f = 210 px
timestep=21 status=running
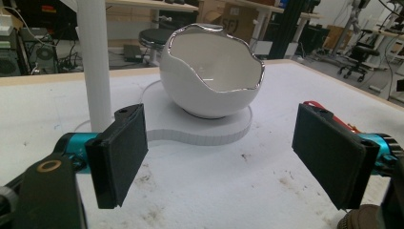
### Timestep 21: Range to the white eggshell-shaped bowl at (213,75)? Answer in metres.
Maybe 0.326 meters.

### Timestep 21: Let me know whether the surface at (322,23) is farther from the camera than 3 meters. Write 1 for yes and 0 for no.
1

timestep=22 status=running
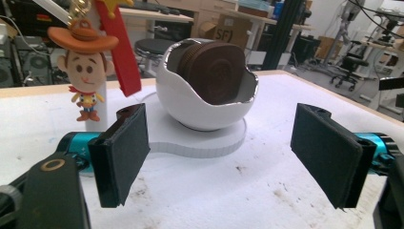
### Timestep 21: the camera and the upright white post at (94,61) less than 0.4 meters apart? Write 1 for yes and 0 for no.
1

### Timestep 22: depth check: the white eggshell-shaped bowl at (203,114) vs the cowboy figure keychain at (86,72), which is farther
Farther: the white eggshell-shaped bowl

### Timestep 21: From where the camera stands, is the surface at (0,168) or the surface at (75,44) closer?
The surface at (0,168) is closer.

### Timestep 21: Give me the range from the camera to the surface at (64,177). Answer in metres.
The camera is 0.058 meters from the surface at (64,177).

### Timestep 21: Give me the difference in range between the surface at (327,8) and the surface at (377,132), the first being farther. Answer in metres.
Looks like 3.432 meters.

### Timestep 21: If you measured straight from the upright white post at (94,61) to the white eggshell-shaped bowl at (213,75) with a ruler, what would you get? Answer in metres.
~0.187 meters

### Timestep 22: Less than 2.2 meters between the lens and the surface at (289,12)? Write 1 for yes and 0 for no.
1

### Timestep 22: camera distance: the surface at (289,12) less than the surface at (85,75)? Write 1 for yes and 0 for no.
0

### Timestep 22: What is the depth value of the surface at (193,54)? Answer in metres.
Roughly 0.241 meters.

